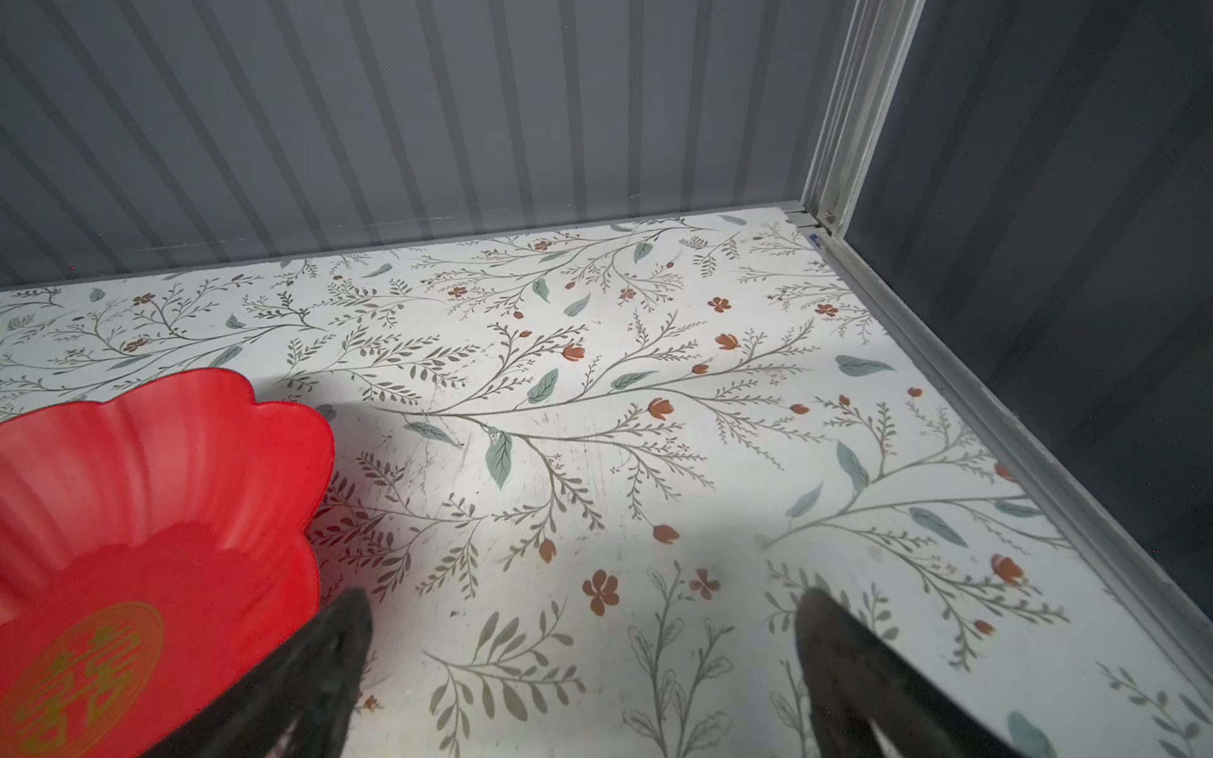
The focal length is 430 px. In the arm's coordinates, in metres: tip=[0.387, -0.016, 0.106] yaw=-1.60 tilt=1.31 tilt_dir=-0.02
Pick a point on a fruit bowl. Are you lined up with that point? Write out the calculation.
Fruit bowl: at (162, 491)
Spot straight below the gripper: (595, 718)
Error right in the picture ≈ -0.229 m
Error up in the picture ≈ 0.094 m
Picture right, in the arm's axes = (cos(yaw), sin(yaw)) = (cos(-1.60), sin(-1.60)) = (-0.029, -1.000)
Picture up, in the arm's axes = (-sin(yaw), cos(yaw)) = (1.000, -0.029)
Move = error right * picture right + error up * picture up = -0.229 * (-0.029, -1.000) + 0.094 * (1.000, -0.029) = (0.101, 0.226) m
Target = tip + move = (0.387, -0.016) + (0.101, 0.226) = (0.488, 0.210) m
Length of the move = sqrt(0.101^2 + 0.226^2) = 0.248 m
Lined up (within 0.02 m)? 0.248 >= 0.02, so no
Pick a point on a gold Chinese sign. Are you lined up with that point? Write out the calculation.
Gold Chinese sign: at (86, 674)
Spot straight below the gripper: (595, 718)
Error right in the picture ≈ -0.215 m
Error up in the picture ≈ 0.018 m
Picture right, in the arm's axes = (cos(yaw), sin(yaw)) = (cos(-1.60), sin(-1.60)) = (-0.029, -1.000)
Picture up, in the arm's axes = (-sin(yaw), cos(yaw)) = (1.000, -0.029)
Move = error right * picture right + error up * picture up = -0.215 * (-0.029, -1.000) + 0.018 * (1.000, -0.029) = (0.024, 0.214) m
Target = tip + move = (0.387, -0.016) + (0.024, 0.214) = (0.411, 0.198) m
Length of the move = sqrt(0.024^2 + 0.214^2) = 0.215 m
Lined up (within 0.02 m)? 0.215 >= 0.02, so no
